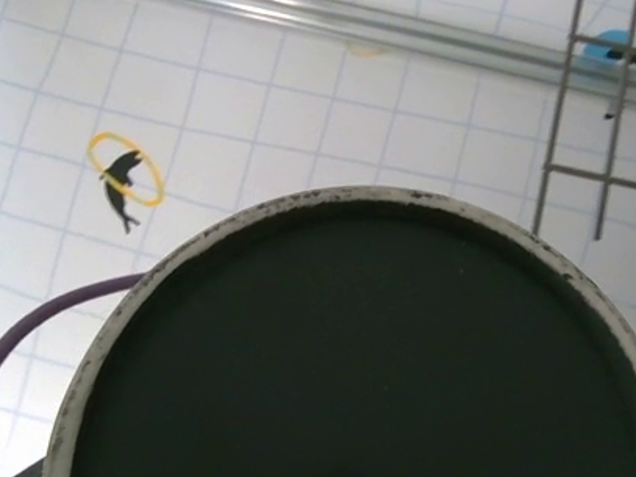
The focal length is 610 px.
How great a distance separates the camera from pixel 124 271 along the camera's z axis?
73.4 cm

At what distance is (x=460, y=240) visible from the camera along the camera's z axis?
0.301 feet

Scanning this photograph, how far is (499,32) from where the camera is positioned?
2.181 ft

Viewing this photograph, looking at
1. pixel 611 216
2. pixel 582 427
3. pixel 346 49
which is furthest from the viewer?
pixel 346 49

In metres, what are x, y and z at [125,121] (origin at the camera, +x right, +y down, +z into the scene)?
(-0.230, -0.141, 0.750)

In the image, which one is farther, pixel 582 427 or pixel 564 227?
pixel 564 227

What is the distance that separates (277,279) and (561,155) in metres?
0.671

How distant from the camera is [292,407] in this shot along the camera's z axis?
0.081 m

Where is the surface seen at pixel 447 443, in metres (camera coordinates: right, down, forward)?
(0.017, 0.027, 0.079)

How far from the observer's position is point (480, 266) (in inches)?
3.53

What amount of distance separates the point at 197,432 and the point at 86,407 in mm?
14

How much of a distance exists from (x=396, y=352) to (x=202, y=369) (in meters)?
0.026

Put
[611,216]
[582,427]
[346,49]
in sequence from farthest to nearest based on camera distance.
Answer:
[346,49], [611,216], [582,427]

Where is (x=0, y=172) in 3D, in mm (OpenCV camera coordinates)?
(-382, -79, 762)

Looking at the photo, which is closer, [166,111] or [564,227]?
[564,227]

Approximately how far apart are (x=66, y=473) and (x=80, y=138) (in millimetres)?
737

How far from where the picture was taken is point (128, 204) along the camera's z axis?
29.16 inches

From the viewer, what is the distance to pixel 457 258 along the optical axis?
0.296ft

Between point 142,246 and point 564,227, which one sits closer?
point 564,227

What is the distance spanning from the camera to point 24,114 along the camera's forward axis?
2.510 ft

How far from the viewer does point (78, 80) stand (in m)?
0.761

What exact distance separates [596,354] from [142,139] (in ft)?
2.360
